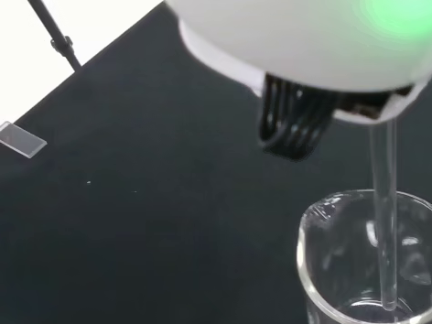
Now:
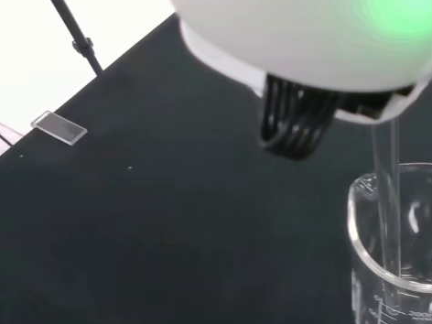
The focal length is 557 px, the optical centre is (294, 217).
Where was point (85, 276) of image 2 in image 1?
[36, 298]
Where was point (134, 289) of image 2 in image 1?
[86, 312]
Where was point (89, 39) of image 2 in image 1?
[68, 38]
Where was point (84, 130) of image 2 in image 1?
[44, 142]
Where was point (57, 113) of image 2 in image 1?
[16, 124]
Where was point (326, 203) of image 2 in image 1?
[290, 221]
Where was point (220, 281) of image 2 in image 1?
[176, 304]
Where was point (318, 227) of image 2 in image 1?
[281, 246]
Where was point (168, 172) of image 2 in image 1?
[128, 186]
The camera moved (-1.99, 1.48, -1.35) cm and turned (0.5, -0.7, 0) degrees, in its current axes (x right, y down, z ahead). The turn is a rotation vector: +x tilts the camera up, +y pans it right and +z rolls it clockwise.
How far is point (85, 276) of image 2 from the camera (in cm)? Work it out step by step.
In image 1: (36, 298)
Lens distortion: small
Corrected for the turn = (36, 298) rotated by (-0.5, 0.7, 0) degrees = (44, 303)
Disparity in x = 44 - 85 = -41 px
Pixels from centre = 44 - 294 = -250 px
Depth = (focal length · move right - pixels from centre · move ahead) / disparity = (557 · (-1.99) - (-250) · (-1.35)) / (-41) = (-1108.43 - 337.5) / (-41) = -1445.93 / (-41) = 35.3 cm
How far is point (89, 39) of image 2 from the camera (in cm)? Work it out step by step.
In image 1: (68, 38)
Lens distortion: small
Corrected for the turn = (68, 38) rotated by (-0.5, 0.7, 0) degrees = (76, 44)
Disparity in x = 76 - 89 = -13 px
Pixels from centre = 76 - 294 = -218 px
Depth = (focal length · move right - pixels from centre · move ahead) / disparity = (557 · (-1.99) - (-218) · (-1.35)) / (-13) = (-1108.43 - 294.3) / (-13) = -1402.73 / (-13) = 107.9 cm
